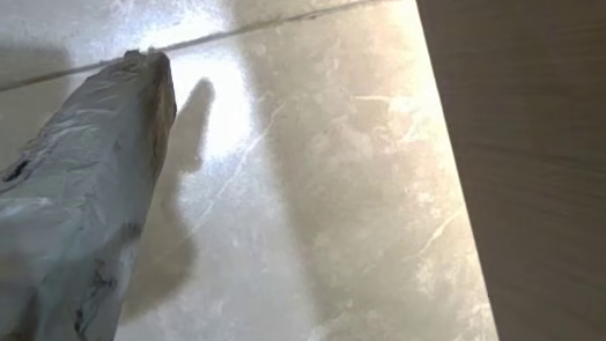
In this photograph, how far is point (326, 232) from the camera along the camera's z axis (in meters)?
0.62

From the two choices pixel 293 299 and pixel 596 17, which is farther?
pixel 293 299

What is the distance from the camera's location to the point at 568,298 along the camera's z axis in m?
0.35

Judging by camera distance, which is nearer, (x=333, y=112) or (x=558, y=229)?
(x=558, y=229)

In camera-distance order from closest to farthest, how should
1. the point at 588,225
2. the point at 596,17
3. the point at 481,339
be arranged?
the point at 596,17 → the point at 588,225 → the point at 481,339

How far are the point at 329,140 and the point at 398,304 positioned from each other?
152 mm

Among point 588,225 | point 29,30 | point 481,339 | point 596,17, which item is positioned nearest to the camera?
point 596,17

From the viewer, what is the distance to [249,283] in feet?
2.00

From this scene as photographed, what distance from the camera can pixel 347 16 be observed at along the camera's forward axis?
60.7 cm

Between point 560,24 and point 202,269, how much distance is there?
38.5 cm

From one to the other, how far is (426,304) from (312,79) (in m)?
0.21

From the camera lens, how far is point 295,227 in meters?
0.61

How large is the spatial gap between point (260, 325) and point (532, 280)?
0.29m

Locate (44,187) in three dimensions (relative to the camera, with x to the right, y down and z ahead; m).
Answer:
(-0.032, 0.002, 0.102)

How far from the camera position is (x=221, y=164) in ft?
1.96

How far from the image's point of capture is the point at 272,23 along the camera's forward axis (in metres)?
0.59

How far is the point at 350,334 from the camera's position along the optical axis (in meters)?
0.63

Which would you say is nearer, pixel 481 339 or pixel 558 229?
pixel 558 229

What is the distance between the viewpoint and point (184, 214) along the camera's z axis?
59.3cm

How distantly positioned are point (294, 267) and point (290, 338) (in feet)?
0.19

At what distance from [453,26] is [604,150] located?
0.392ft

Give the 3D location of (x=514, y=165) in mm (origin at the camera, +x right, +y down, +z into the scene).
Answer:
(103, -2, 358)

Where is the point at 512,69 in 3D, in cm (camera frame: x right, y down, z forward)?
(9.6, -4.5, 33.2)
